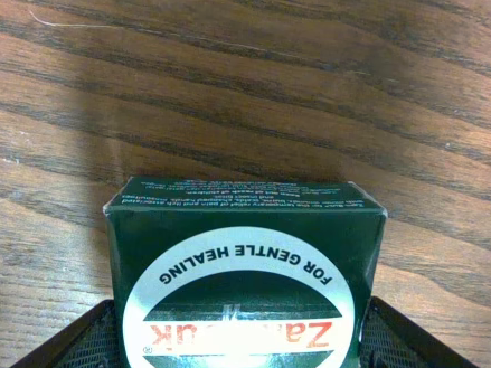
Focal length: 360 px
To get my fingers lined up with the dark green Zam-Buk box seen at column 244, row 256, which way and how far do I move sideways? Right: 3 millimeters
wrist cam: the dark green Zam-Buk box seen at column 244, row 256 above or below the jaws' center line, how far Up: 24 millimeters
